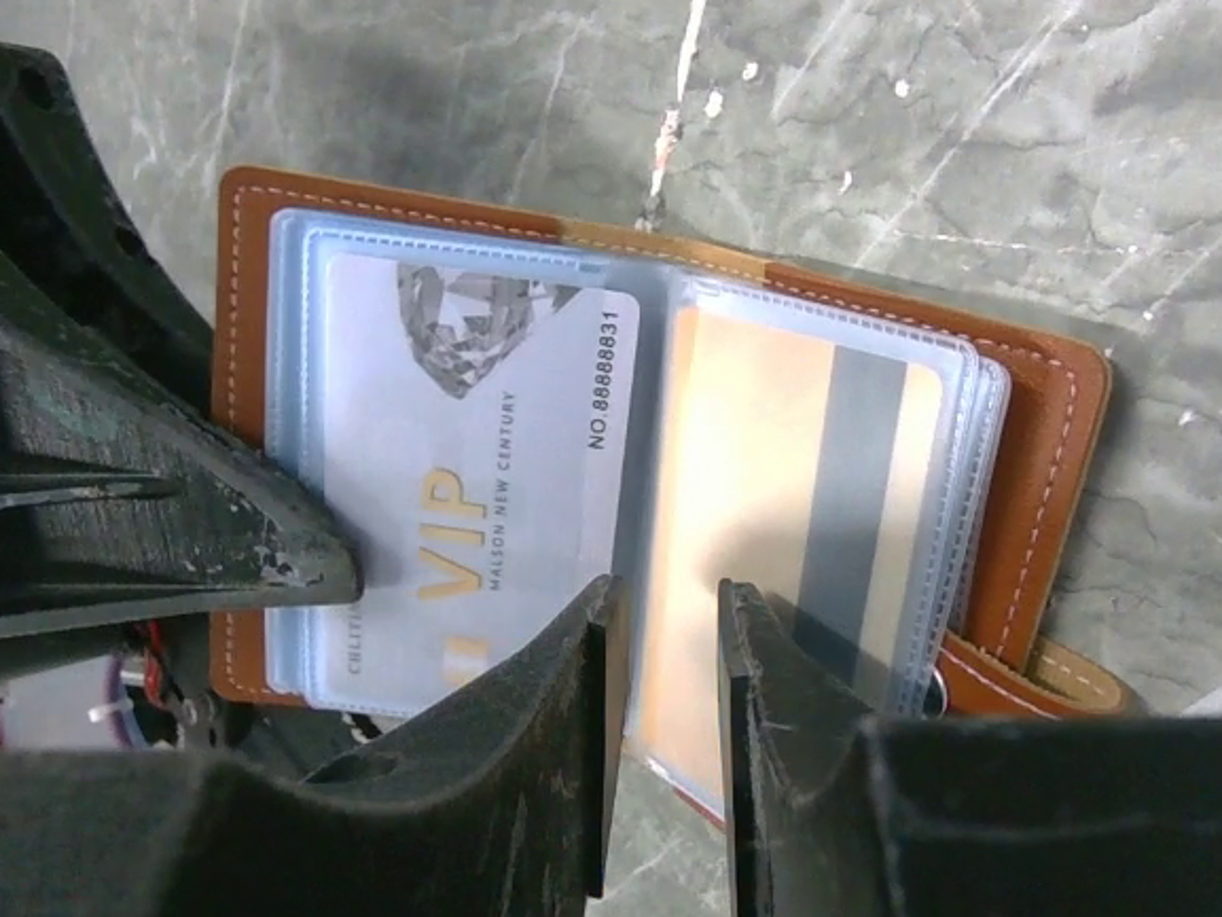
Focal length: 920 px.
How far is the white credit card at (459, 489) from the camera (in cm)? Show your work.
Real size ≈ 5.2 cm
Endpoints: (323, 479), (617, 501)
Size in pixels = √((617 − 323)² + (501 − 479)²) = 295 px
Distance from the camera = focal length × real size ÷ size in pixels = 920 × 5.2 ÷ 295 = 16.2 cm
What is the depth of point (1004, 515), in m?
0.12
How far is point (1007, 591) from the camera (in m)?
0.12
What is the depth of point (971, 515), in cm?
12.1
